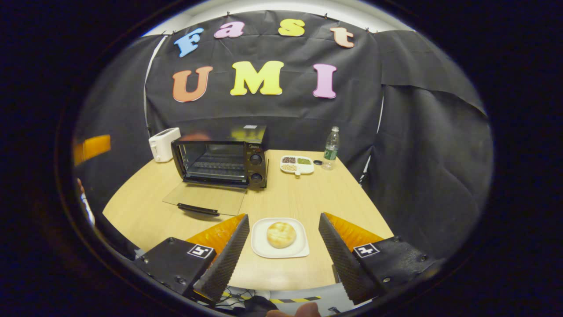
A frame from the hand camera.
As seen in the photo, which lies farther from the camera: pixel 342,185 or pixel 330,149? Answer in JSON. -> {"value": "pixel 330,149"}
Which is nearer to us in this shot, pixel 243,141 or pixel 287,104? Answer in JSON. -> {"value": "pixel 243,141"}
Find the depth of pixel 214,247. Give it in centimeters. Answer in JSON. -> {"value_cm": 7.7}
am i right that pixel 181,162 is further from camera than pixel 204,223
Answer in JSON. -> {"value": true}
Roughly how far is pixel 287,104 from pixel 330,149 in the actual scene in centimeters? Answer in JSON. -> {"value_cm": 47.2}
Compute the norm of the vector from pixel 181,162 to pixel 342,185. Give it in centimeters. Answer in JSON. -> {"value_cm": 60.6}
